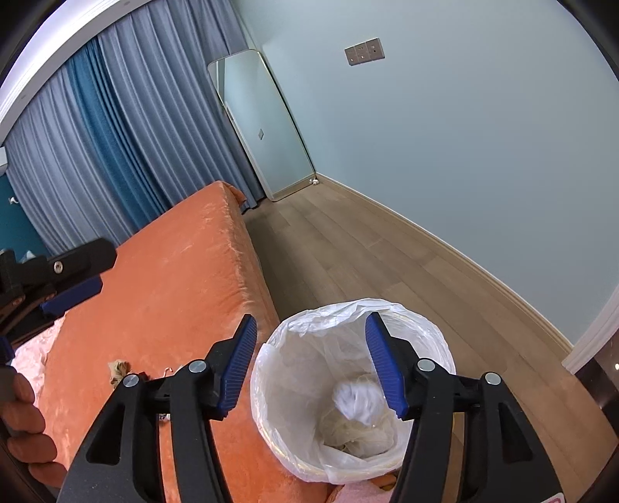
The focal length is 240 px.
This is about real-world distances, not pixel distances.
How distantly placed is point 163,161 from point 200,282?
1623 millimetres

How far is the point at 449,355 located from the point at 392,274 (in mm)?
826

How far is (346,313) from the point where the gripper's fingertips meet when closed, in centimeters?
21.7

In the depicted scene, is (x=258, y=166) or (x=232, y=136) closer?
(x=232, y=136)

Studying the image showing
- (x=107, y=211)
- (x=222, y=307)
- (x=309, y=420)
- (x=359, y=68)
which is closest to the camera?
(x=309, y=420)

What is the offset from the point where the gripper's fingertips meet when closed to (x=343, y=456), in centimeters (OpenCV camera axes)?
(4.2, 22.5, 10.9)

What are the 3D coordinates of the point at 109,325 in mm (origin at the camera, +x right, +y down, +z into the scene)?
(-729, 237, 616)

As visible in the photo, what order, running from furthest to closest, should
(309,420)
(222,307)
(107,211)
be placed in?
1. (107,211)
2. (222,307)
3. (309,420)

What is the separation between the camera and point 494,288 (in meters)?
0.74

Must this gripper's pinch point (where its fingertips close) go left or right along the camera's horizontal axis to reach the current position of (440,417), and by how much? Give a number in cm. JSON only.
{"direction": "right", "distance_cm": 3.9}

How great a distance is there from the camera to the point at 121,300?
71.3 cm

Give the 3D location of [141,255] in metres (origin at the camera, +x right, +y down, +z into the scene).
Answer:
(-0.840, -0.023, 0.976)

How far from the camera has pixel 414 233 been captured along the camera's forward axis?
3.737 ft

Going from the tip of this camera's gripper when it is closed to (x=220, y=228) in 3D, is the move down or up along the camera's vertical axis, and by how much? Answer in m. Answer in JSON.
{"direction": "up", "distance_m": 0.154}

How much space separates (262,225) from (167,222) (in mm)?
767

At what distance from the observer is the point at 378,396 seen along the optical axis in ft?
1.27

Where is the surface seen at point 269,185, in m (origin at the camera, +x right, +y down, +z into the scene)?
(-0.377, -0.673, 2.076)

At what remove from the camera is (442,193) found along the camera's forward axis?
2.762 ft

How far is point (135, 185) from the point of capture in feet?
5.12

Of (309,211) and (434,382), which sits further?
(309,211)

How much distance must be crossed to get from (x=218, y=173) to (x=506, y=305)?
2132mm

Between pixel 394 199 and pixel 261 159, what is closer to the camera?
pixel 394 199

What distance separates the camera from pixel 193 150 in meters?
1.68

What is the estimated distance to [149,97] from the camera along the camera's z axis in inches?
50.28

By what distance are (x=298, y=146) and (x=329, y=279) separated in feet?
4.64

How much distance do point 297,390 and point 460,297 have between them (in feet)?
2.55

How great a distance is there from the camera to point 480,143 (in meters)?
0.54
